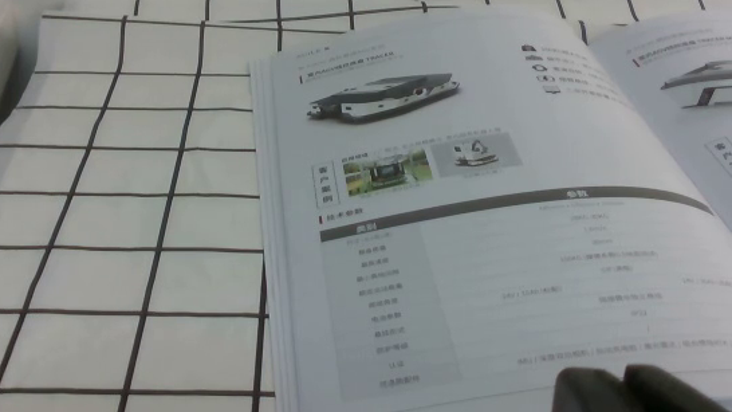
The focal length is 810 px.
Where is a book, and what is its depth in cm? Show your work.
Pixel: (465, 238)
Endpoints: (264, 245), (712, 211)
Size in the image = √((712 - 264)² + (245 - 211)²) = 449 px
True size ≈ 20.9 cm
Depth = focal length × true size / size in the image = 810 × 20.9 / 449 = 37.7 cm
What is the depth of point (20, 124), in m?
0.47
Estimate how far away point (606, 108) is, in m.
0.44
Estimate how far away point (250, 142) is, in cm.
45.3
